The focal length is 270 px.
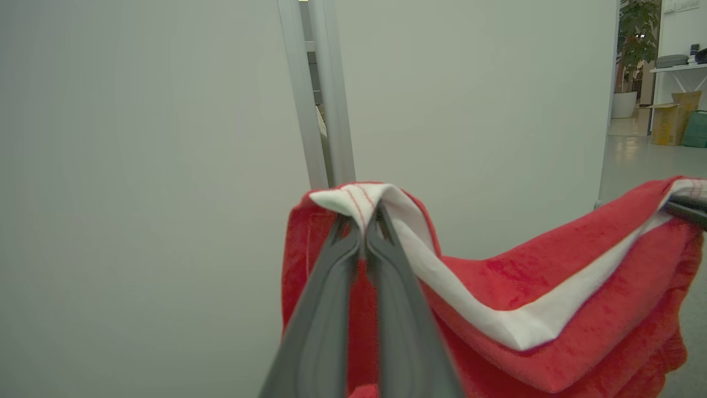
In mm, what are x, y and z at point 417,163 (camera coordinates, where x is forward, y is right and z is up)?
(507, 121, 51)

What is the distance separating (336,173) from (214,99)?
0.670 ft

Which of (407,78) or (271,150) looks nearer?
(271,150)

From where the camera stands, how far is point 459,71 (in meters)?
0.51

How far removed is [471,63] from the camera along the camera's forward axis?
20.51 inches

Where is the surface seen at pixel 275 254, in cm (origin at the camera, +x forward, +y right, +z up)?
(42.2, -12.2, -10.0)

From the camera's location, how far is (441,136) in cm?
52.1

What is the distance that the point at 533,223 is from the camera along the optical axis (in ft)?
2.30

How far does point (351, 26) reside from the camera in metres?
0.41

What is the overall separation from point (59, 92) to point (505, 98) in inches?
28.74

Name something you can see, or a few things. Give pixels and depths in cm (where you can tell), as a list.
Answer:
- metal post (326, 93): 42.1 cm
- garment (553, 288)

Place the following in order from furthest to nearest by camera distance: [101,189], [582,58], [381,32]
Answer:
[582,58], [381,32], [101,189]

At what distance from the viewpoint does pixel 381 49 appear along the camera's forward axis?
17.30 inches

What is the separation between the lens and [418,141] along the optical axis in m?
0.50

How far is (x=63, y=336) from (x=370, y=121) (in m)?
0.52

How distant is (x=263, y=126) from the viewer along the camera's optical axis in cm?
38.3

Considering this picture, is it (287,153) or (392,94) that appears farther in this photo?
(392,94)

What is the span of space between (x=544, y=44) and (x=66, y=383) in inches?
41.40
